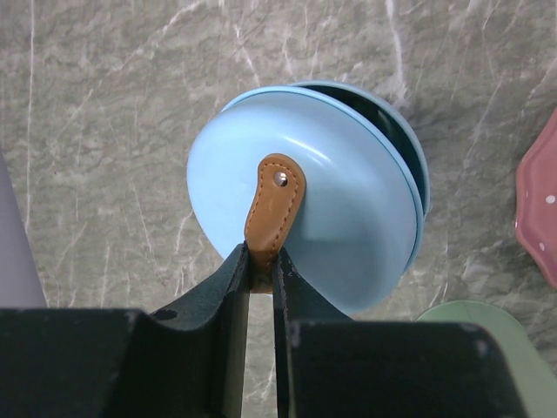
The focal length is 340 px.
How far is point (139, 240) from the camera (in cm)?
39.7
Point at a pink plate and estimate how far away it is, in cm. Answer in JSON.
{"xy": [536, 173], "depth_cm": 26.1}
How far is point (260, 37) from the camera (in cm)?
30.3
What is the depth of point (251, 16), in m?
0.300
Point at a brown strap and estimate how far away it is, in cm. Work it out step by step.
Pixel: (281, 183)
Edges: (247, 219), (290, 228)
Span in the image = sqrt((290 - 247)^2 + (228 - 219)^2) = 44 px
Physical span ≈ 1.7 cm
Depth = focal length * physical span / span in the image = 340 * 1.7 / 44 = 13.1 cm
